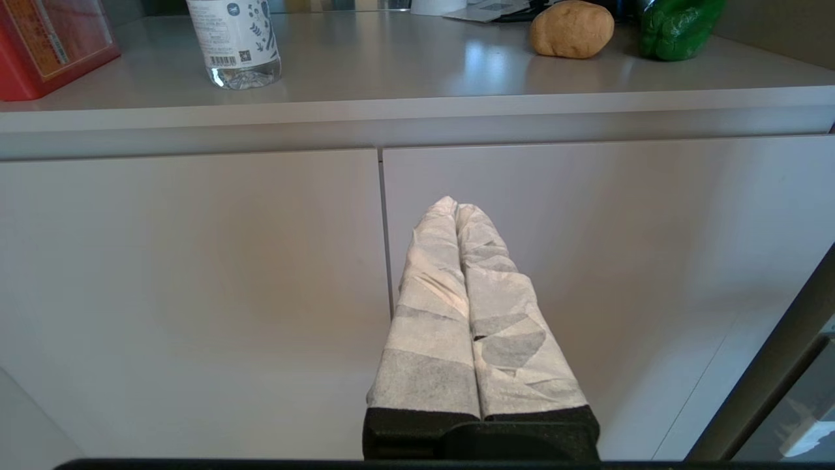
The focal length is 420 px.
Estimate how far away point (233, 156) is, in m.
0.38
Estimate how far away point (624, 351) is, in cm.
57.5
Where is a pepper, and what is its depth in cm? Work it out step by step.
Pixel: (680, 20)
Opposite edges: (641, 30), (712, 30)
Span in the image = 712 − 641 = 71 px
Actual span ≈ 7.2 cm
Depth = focal length × actual span ÷ span in the image = 420 × 7.2 ÷ 71 = 42.6 cm
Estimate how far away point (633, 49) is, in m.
0.50
